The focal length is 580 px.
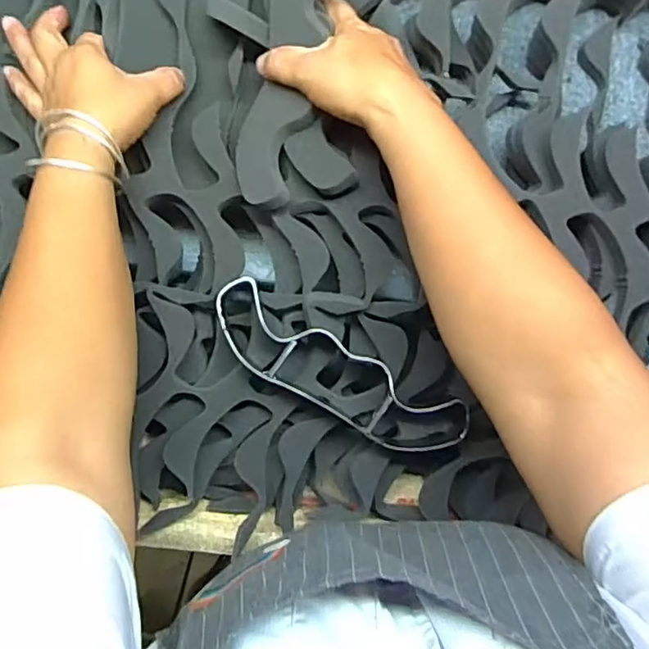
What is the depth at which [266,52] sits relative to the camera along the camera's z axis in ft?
1.406

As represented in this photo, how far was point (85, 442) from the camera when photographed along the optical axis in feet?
1.111

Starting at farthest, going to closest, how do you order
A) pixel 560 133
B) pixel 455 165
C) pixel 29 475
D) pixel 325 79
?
pixel 560 133, pixel 325 79, pixel 455 165, pixel 29 475

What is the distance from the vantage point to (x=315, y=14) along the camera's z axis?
1.378 feet

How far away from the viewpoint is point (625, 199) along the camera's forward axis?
44.2 cm

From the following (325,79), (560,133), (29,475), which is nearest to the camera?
(29,475)

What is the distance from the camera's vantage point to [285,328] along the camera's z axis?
0.462m

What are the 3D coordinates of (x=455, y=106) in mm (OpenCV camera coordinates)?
(107, -178, 472)

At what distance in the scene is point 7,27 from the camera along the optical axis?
45.5cm

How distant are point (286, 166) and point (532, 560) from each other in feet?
1.039

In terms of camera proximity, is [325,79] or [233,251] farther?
[233,251]

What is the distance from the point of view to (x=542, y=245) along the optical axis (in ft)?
1.116

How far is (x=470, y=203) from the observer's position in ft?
1.141

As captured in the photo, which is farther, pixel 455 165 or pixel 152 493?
pixel 152 493

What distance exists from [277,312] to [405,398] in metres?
0.125

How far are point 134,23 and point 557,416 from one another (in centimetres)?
42.4

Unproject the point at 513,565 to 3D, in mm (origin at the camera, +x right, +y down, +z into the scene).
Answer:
(94, 120, 287)

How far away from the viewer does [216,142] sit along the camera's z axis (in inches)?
17.62

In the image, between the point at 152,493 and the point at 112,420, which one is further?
the point at 152,493

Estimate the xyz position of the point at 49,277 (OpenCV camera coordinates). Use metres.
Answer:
(-0.169, -0.029, 0.355)

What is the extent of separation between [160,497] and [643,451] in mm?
361

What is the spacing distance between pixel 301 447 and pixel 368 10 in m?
0.368

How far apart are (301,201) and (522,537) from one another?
276mm
